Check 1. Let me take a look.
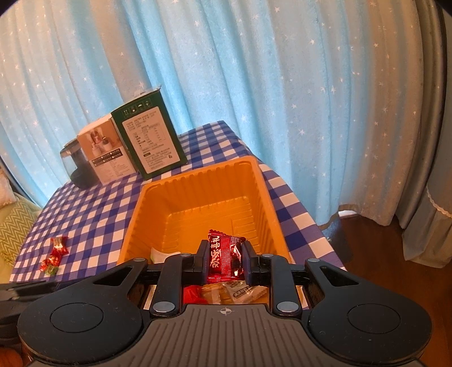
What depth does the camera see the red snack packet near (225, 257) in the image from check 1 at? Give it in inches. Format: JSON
{"result_in": 5.1}
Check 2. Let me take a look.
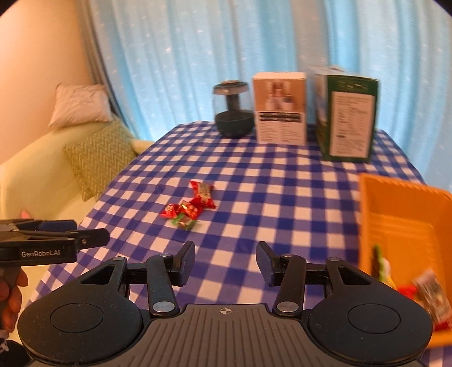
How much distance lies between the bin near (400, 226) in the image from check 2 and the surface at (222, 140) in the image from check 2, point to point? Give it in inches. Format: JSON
{"result_in": 20.5}
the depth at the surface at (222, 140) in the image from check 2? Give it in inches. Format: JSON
{"result_in": 24.6}
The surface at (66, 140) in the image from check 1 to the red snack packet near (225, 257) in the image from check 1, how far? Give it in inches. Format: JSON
{"result_in": 44.3}
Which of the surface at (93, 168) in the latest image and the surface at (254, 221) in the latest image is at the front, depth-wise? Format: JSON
{"result": "surface at (254, 221) in the latest image"}
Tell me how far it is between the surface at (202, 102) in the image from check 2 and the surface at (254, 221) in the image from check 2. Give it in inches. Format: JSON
{"result_in": 32.2}
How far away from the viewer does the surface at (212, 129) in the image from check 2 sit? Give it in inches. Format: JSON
{"result_in": 28.0}
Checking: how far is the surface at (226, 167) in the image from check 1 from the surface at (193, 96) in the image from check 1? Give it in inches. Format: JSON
{"result_in": 18.2}
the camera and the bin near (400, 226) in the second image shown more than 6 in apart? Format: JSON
{"result": true}
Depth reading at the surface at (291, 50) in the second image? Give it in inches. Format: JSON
{"result_in": 25.4}
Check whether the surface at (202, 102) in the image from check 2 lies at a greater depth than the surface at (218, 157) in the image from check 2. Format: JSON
{"result": true}
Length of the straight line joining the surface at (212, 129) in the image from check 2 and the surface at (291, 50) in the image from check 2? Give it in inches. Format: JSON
{"result_in": 17.6}
